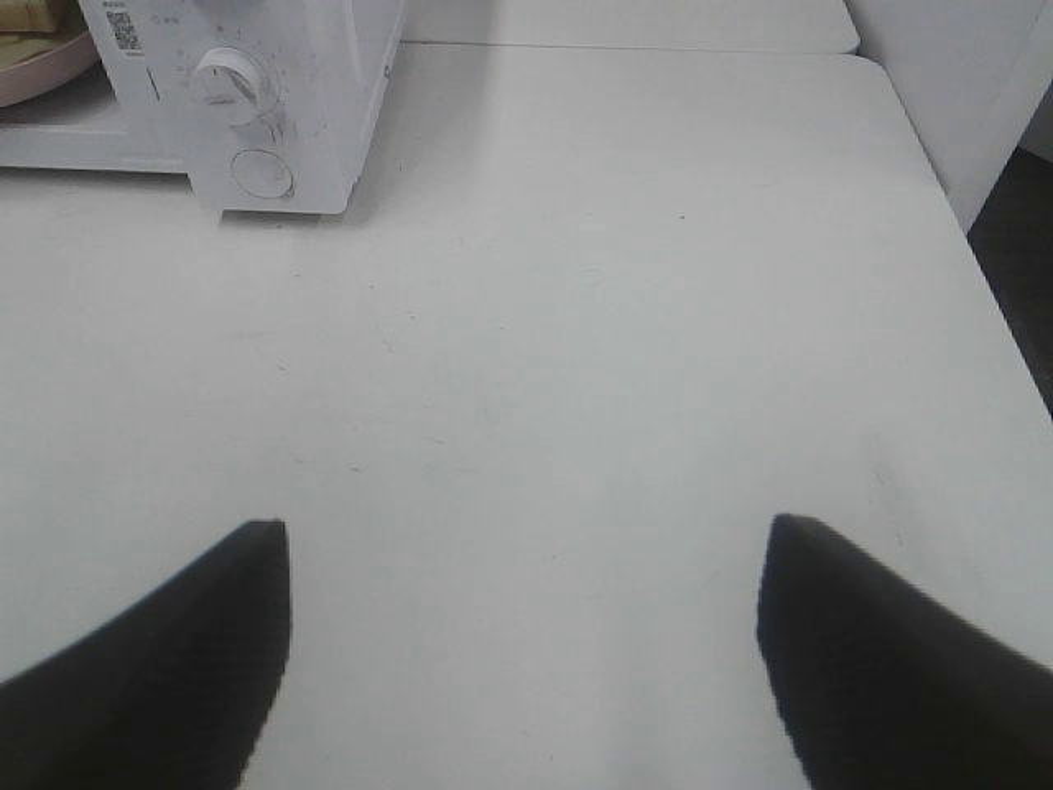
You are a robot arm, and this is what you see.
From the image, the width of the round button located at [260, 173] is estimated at 36 millimetres.
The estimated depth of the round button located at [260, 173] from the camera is 498 millimetres.
